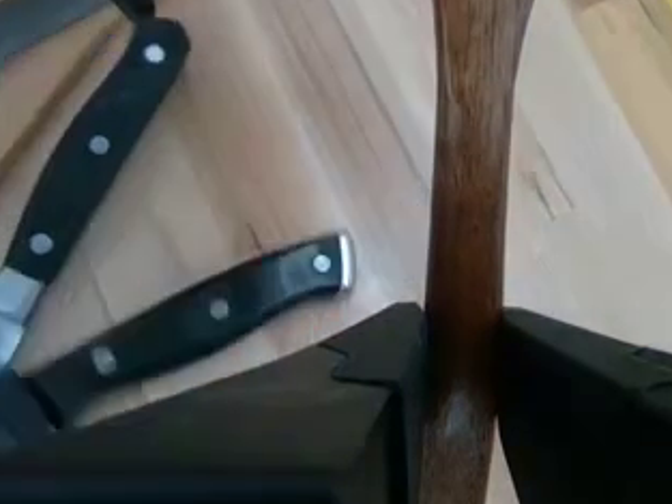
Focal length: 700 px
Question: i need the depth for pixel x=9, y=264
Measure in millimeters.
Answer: 228 millimeters

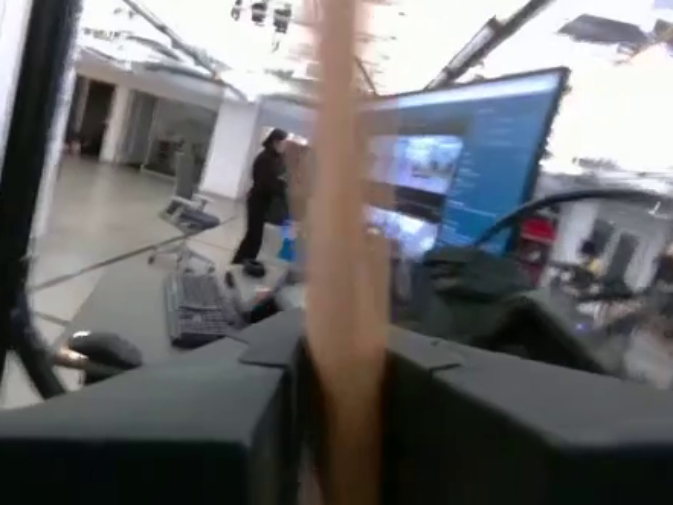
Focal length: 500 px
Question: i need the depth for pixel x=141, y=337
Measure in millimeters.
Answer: 916 millimeters

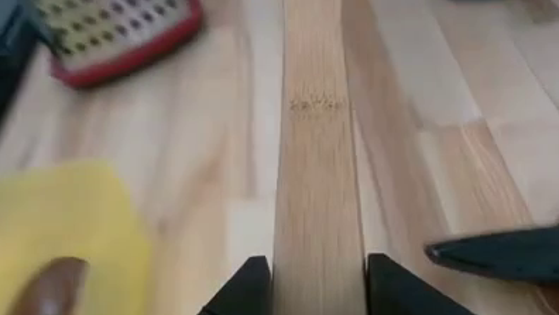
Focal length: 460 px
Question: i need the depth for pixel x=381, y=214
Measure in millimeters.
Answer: 272 millimeters

